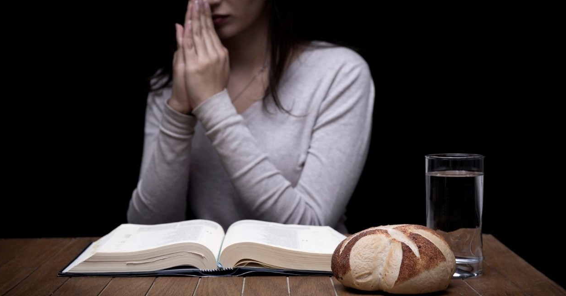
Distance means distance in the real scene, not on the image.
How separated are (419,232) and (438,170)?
0.11 m

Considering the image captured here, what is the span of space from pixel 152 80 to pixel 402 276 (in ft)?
3.93

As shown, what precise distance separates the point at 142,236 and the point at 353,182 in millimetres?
608

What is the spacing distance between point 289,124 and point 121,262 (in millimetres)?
727

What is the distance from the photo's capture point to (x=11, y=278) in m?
0.94

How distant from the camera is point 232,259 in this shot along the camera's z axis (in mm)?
924

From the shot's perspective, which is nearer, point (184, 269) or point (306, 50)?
point (184, 269)

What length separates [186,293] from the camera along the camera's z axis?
0.83m

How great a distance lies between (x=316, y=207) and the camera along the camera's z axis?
1419 millimetres

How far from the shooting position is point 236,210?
5.26 ft

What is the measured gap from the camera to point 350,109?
1.52m

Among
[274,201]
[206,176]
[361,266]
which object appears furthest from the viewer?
[206,176]

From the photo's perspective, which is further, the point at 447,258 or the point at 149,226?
the point at 149,226

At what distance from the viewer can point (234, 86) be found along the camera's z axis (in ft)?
5.55

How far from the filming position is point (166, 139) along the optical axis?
4.78ft

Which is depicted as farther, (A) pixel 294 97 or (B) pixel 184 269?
(A) pixel 294 97

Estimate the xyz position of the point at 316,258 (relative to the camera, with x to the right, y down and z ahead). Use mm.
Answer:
(50, 167, 920)

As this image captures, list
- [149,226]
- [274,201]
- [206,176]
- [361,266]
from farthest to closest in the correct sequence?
[206,176], [274,201], [149,226], [361,266]

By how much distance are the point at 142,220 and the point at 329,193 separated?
0.50 m

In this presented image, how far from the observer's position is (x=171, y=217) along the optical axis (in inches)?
62.2

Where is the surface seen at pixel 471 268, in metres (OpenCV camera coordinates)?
(0.28, 0.18, 0.91)

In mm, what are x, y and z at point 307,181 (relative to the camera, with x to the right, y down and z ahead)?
(57, 79, 1441)

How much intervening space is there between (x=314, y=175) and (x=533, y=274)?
2.03 ft
